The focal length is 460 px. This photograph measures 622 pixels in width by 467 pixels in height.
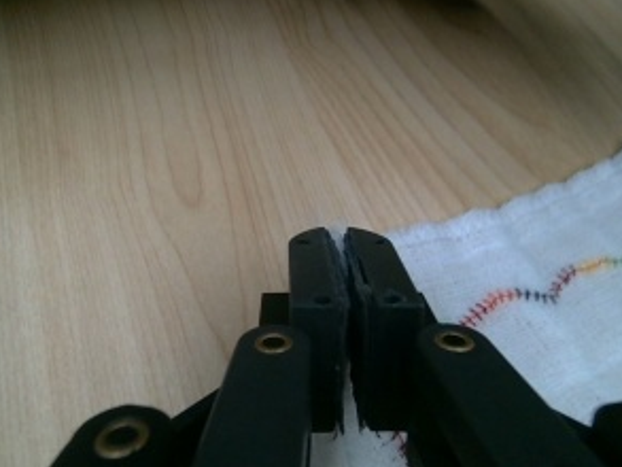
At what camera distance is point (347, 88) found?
0.16m

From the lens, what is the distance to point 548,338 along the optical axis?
10.9cm

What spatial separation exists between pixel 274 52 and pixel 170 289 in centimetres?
9.6

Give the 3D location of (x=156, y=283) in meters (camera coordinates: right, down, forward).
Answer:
(-0.040, 0.013, 0.119)

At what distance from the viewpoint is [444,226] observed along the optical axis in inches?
5.58

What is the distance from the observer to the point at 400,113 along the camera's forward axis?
16.2 cm

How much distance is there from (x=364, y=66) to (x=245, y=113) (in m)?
0.05

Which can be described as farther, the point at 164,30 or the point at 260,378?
the point at 164,30

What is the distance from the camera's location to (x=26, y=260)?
0.382 feet

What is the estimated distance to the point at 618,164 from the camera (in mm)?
166

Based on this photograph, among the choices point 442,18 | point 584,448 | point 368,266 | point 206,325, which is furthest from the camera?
point 442,18

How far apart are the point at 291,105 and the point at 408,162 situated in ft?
0.14

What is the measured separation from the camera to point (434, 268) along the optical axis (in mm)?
118

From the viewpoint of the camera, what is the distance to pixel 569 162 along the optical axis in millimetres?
164

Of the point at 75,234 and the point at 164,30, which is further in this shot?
the point at 164,30

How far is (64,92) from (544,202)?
158 millimetres

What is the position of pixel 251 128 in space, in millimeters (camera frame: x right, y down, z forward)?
(-19, -34, 148)

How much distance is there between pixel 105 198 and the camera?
128 mm

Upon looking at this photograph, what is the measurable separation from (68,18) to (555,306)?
178 millimetres

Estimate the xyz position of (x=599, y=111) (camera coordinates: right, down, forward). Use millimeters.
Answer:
(111, -47, 179)

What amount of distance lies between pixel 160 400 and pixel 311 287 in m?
0.05

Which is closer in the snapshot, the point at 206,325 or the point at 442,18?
the point at 206,325

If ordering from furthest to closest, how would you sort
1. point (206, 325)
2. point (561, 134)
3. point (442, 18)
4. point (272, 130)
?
point (442, 18)
point (561, 134)
point (272, 130)
point (206, 325)
